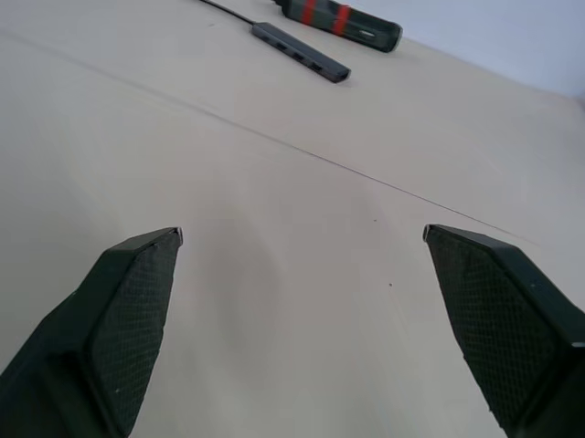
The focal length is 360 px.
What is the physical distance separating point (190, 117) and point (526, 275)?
257 millimetres

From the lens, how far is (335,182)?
252mm

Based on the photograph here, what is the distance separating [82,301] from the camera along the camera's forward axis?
2.43 inches

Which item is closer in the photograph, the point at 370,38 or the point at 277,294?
the point at 277,294

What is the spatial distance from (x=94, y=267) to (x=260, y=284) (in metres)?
0.103

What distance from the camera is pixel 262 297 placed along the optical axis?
0.162 metres

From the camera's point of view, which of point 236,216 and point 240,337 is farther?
point 236,216

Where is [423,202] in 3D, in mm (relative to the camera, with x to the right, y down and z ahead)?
(99, -13, 259)

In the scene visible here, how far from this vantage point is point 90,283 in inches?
2.57

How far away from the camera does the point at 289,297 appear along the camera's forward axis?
16.6cm

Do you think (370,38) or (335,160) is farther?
(370,38)

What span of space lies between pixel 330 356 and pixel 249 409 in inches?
1.55

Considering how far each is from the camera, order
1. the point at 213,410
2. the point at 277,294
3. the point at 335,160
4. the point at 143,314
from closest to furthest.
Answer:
the point at 143,314 → the point at 213,410 → the point at 277,294 → the point at 335,160

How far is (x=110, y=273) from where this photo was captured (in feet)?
0.222

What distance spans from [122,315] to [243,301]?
9.4 centimetres

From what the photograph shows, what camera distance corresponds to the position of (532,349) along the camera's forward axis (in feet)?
0.197

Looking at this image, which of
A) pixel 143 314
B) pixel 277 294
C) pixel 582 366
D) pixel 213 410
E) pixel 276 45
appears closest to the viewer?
pixel 582 366

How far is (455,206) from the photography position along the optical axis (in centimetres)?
26.5

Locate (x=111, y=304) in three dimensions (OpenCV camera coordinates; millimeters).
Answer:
(-30, 15, 61)

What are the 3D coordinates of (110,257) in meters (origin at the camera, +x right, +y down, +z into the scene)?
(-0.036, 0.008, 0.072)

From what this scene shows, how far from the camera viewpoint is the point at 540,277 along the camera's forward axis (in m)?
0.066

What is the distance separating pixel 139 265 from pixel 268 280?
0.101m
